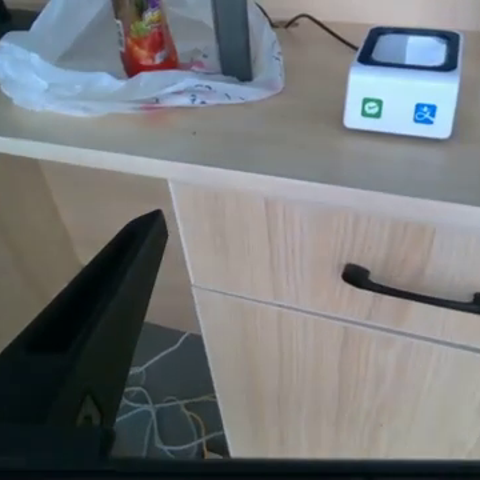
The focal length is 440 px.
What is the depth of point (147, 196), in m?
1.055
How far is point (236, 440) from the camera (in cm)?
66.8
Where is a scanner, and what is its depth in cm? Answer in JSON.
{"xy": [406, 82], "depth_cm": 35.5}
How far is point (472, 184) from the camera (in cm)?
32.8
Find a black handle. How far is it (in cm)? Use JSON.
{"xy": [422, 298], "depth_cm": 35.6}
